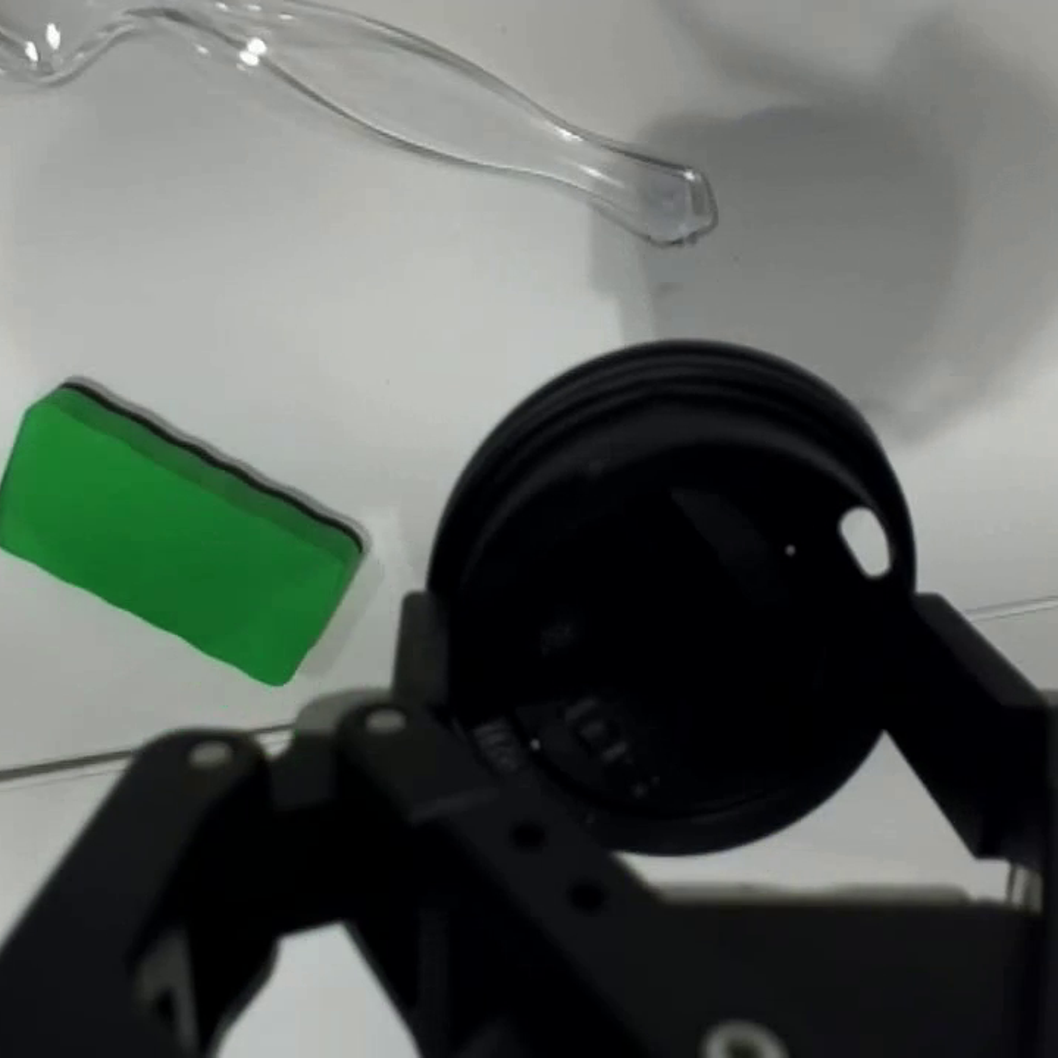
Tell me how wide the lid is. 3.0 in
